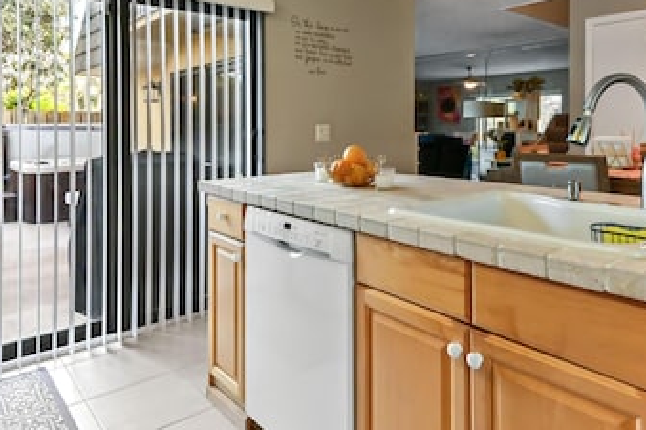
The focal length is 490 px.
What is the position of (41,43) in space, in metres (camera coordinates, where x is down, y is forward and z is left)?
(-0.82, 2.29, 1.33)

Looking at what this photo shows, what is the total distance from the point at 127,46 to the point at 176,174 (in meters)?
0.74

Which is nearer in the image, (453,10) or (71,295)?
(71,295)

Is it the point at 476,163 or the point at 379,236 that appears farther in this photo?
the point at 476,163

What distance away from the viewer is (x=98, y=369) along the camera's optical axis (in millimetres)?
2490

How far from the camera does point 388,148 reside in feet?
12.9

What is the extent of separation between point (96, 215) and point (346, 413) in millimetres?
1781

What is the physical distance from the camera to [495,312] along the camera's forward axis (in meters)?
1.06

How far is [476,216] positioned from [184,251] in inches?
74.8

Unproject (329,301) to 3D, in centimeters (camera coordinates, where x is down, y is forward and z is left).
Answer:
(24, 146, -2)

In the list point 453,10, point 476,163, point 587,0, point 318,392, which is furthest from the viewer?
point 476,163

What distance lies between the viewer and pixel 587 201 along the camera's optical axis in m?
1.49

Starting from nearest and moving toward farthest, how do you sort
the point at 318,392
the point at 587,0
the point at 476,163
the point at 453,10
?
the point at 318,392 → the point at 587,0 → the point at 453,10 → the point at 476,163

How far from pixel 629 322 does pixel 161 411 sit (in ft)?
6.05

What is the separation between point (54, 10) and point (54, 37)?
0.14 m

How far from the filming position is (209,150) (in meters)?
2.95

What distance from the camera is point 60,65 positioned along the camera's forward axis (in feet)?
7.65

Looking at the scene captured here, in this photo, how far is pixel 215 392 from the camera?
2.18 m

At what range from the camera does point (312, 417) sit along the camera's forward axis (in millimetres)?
1585

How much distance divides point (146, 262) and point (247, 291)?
1.20 meters

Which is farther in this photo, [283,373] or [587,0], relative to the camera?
[587,0]

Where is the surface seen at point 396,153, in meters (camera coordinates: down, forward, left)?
(-0.52, 4.00, -0.61)

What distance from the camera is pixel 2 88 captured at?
87.1 inches
